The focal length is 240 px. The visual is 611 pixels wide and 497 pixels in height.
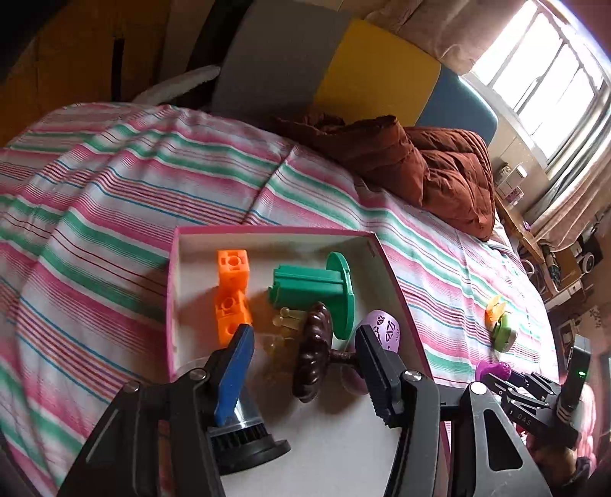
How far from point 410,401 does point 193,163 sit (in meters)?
0.302

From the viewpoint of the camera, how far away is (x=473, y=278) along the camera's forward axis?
33.9 centimetres

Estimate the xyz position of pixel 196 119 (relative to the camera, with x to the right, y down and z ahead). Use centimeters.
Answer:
(-17.5, -24.1, 29.9)

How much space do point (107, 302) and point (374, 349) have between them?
0.633 feet

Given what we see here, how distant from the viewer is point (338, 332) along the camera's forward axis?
165 millimetres

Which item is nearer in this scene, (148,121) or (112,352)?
(112,352)

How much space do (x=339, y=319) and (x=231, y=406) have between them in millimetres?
106

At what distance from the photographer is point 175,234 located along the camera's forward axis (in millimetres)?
156

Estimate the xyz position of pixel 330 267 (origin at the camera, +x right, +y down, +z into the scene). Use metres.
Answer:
(0.023, 0.000, 0.197)

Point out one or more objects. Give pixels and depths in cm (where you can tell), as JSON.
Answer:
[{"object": "black-and-silver cylinder", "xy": [244, 432], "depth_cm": 9.1}, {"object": "green spool", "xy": [313, 287], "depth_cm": 16.5}, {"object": "brown scalp brush", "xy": [313, 356], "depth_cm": 11.6}, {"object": "lilac perforated egg", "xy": [382, 333]}, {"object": "orange blocks", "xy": [231, 291], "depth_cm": 15.5}, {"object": "pink-walled box", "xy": [397, 291], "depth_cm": 20.3}]

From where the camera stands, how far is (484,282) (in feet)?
1.148

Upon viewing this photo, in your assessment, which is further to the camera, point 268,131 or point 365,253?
point 268,131

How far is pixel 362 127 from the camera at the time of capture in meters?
0.300

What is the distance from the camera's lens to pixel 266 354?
0.161 m

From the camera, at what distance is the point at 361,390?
0.149 metres

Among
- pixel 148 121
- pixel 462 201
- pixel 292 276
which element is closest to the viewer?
pixel 292 276

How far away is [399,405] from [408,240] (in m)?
0.273

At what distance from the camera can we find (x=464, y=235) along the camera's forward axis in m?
0.408
